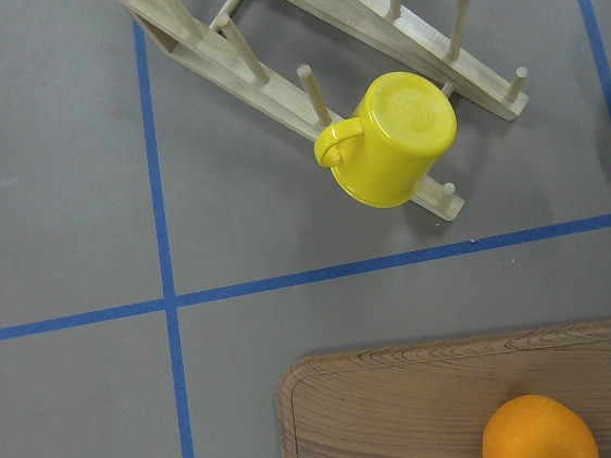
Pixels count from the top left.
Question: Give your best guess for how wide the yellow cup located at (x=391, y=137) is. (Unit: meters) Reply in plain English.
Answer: It measures about 0.065 m.

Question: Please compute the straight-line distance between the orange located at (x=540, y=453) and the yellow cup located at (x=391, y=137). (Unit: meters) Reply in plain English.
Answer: About 0.225 m, straight-line.

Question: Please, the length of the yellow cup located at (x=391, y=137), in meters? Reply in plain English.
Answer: Roughly 0.096 m.

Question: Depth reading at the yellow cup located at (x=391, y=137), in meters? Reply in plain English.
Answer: Its depth is about 0.318 m.

